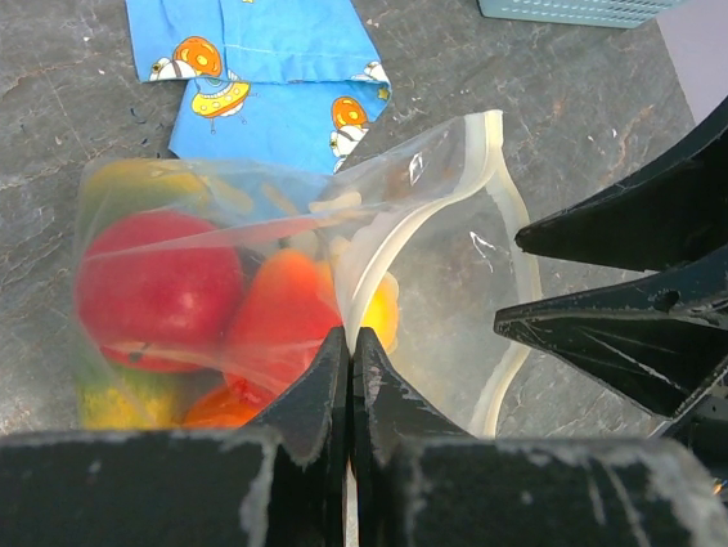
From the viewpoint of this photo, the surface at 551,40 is 56.7 cm away.
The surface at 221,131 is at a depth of 36.6 cm.
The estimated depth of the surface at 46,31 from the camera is 32.3 cm.
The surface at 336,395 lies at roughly 9.4 cm from the camera.
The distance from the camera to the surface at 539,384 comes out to 48.1 cm.
